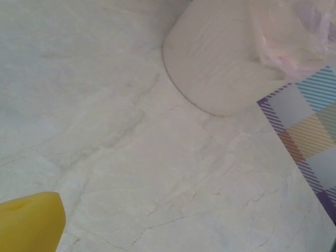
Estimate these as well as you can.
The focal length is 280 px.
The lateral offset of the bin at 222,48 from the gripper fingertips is 3.0 centimeters to the right.
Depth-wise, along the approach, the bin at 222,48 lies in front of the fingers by 36.6 centimeters.
